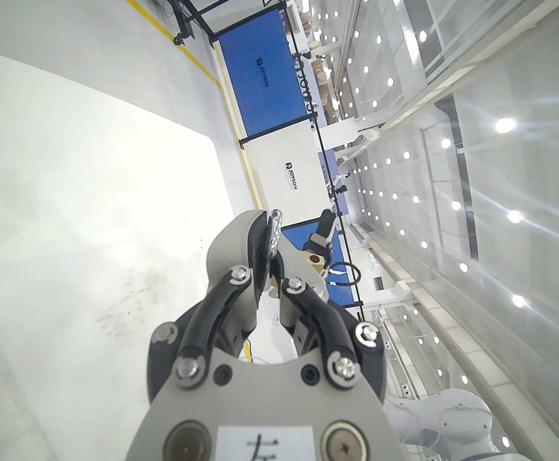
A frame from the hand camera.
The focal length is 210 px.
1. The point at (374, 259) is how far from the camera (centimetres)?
I'd estimate 807 cm.
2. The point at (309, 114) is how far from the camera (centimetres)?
I'd estimate 273 cm.
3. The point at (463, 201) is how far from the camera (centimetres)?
I'd estimate 629 cm.
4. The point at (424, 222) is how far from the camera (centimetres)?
I'd estimate 743 cm.
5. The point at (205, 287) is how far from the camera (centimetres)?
I'd estimate 45 cm.
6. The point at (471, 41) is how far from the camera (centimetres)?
I'd estimate 447 cm.
